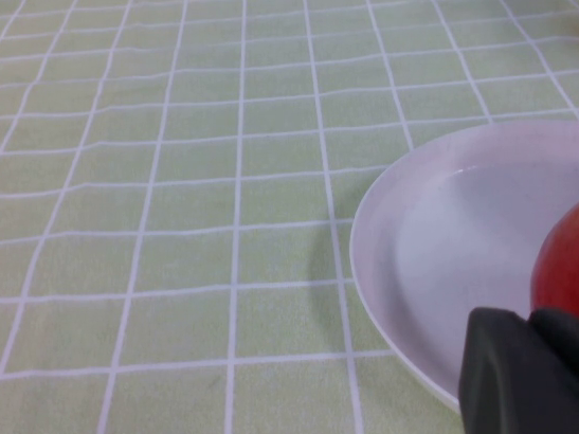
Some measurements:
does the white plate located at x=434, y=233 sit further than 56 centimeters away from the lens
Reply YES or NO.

NO

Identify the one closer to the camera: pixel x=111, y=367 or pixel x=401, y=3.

pixel x=111, y=367

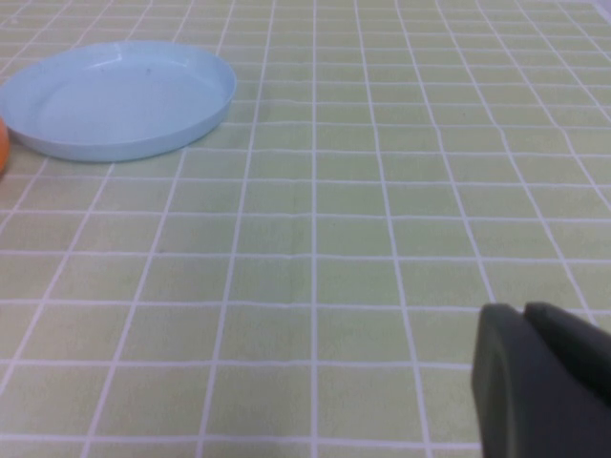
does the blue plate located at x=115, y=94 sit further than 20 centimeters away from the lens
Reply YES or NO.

YES

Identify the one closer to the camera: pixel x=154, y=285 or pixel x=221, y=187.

pixel x=154, y=285

